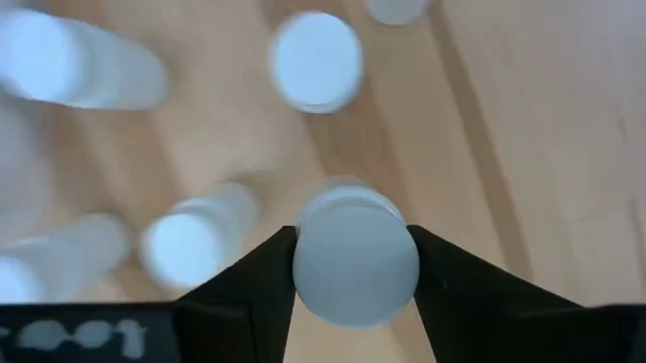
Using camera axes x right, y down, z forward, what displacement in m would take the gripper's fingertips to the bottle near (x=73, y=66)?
(-0.115, -0.069, 0.025)
